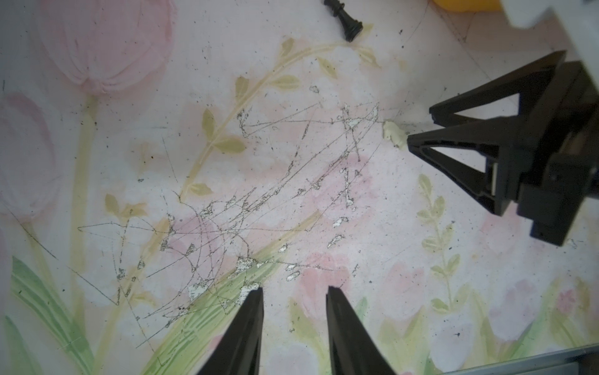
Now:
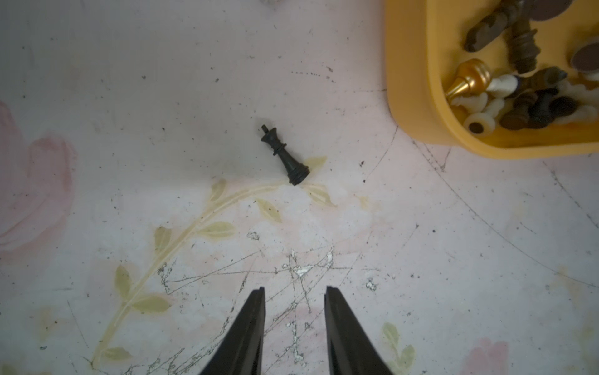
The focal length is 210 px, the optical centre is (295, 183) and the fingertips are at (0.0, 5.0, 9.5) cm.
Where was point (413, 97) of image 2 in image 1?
out of view
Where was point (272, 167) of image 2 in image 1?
[330, 30]
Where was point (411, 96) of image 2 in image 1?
out of view
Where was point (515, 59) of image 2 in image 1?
out of view
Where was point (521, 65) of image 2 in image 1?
out of view
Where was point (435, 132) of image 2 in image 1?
out of view
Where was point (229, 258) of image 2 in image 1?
[295, 108]
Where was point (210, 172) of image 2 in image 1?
[281, 31]
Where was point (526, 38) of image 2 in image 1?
out of view
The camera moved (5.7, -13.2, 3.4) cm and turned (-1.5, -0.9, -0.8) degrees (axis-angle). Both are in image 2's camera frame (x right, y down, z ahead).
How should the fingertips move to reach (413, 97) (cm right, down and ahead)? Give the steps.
Same point in image 1: out of view, so can't triangulate
Depth by eye ~ 12.7 cm
Right of the camera ~ 7.2 cm
Down from the camera ~ -4.8 cm
Offset = (right, down, depth) - fingertips = (7.2, -4.8, 12.7) - (0.0, 5.0, 9.5) = (7.2, -9.8, 3.2) cm
If I closed now, would that point be between the fingertips? no
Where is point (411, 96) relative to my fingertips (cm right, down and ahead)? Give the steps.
Same point in image 1: out of view, so can't triangulate
Depth by eye ~ 12.9 cm
Right of the camera ~ 7.1 cm
Down from the camera ~ -5.0 cm
Offset = (right, down, depth) - fingertips = (7.1, -5.0, 12.9) - (0.0, 5.0, 9.5) = (7.1, -10.0, 3.4) cm
If I closed now, would that point be between the fingertips? no
